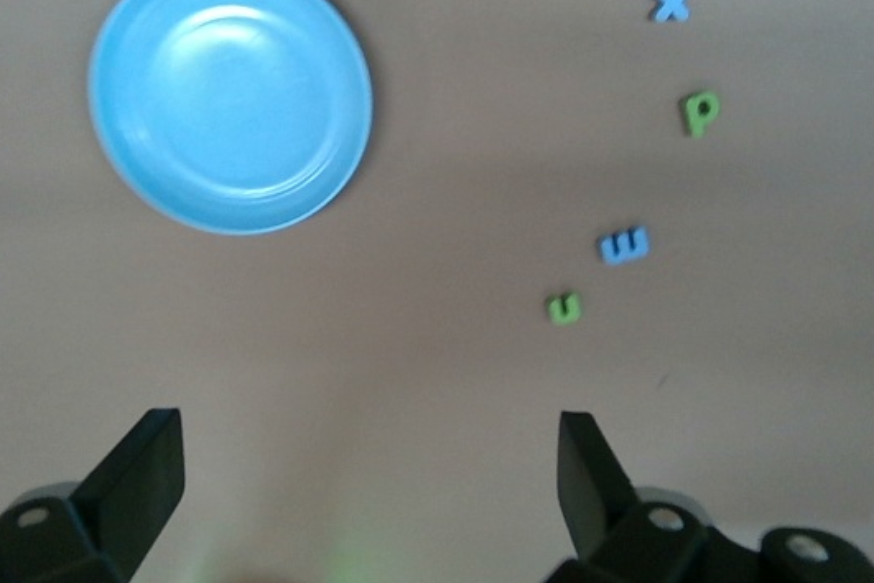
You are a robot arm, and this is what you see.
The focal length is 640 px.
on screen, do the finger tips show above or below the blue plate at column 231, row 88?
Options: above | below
below
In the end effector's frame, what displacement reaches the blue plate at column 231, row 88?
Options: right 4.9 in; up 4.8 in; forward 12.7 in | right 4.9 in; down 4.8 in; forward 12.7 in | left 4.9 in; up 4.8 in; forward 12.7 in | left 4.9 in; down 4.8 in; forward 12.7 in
left 4.9 in; up 4.8 in; forward 12.7 in
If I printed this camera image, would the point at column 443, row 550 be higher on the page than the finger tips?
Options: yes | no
no
